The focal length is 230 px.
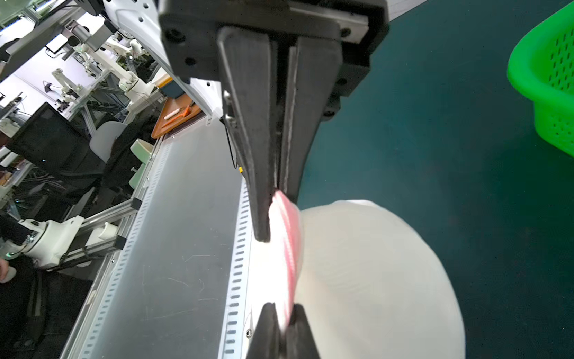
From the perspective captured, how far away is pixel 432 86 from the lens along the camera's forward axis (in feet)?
1.38

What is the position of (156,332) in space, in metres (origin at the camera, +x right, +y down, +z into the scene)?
(-0.230, 0.252, 0.396)

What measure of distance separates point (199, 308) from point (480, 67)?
59.6 centimetres

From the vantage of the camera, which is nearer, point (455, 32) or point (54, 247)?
point (455, 32)

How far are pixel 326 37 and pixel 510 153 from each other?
0.34 meters

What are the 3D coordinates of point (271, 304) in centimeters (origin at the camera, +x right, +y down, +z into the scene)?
(-0.6, 4.5, 8.9)

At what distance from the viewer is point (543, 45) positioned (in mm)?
258

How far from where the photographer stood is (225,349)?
0.33 metres

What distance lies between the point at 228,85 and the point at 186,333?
409 millimetres

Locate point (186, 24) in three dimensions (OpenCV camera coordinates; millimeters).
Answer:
(-40, -57, 91)

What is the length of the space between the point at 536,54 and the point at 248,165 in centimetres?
34.1

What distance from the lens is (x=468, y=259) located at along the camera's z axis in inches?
10.28

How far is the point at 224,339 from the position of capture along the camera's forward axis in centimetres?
33.5

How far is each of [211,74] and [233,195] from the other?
0.41 m

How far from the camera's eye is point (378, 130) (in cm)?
42.0

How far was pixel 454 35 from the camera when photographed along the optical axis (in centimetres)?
46.2

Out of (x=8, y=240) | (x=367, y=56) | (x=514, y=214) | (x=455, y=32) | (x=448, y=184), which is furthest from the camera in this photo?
(x=8, y=240)

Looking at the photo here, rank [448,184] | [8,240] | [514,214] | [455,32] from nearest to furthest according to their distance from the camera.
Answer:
1. [514,214]
2. [448,184]
3. [455,32]
4. [8,240]

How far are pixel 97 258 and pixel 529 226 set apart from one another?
0.92 m

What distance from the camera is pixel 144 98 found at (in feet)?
3.88

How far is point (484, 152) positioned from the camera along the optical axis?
1.040 feet

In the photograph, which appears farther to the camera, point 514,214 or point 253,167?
point 514,214
